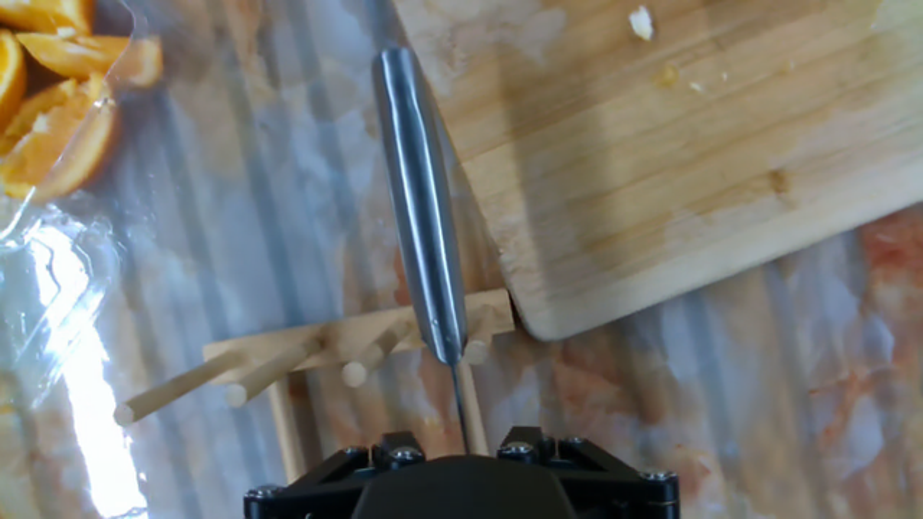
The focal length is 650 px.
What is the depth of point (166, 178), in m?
0.340
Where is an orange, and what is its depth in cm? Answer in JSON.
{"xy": [59, 136], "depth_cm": 31.5}
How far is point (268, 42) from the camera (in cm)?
33.0
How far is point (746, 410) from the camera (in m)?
0.327
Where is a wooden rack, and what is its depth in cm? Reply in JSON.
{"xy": [251, 352], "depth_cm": 33.0}
